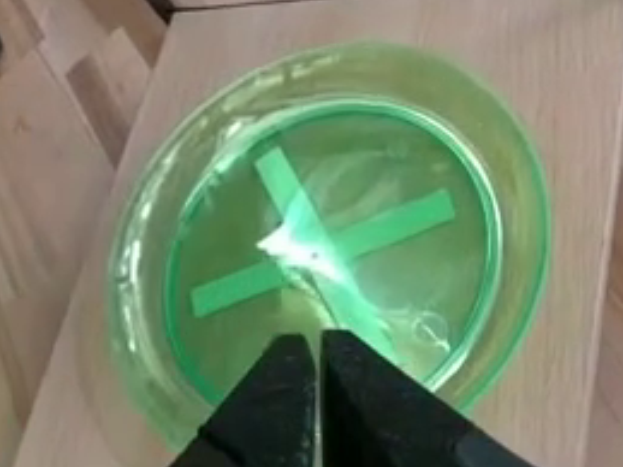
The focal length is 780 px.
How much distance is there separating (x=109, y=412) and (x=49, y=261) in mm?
136

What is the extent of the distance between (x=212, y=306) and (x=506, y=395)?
105 millimetres

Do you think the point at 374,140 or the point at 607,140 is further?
the point at 374,140

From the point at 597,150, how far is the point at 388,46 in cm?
8.7

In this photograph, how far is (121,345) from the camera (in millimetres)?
279

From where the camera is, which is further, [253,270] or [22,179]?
[22,179]

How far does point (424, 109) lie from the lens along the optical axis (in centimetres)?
27.7

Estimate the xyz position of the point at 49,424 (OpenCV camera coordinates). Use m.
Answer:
(-0.100, 0.073, 0.288)

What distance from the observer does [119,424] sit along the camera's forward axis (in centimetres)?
27.6

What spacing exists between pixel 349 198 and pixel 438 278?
0.045 m

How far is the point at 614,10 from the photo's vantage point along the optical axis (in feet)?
0.895

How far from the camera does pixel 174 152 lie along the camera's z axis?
30.4cm

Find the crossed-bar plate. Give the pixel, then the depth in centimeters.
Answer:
[333,244], 27.7 centimeters

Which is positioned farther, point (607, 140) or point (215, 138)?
point (215, 138)

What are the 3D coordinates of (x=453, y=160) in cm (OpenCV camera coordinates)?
(4.7, -2.5, 27.0)

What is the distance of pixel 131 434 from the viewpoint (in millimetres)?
272

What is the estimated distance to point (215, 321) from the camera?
27.7cm

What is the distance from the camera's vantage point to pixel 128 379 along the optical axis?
0.274 meters
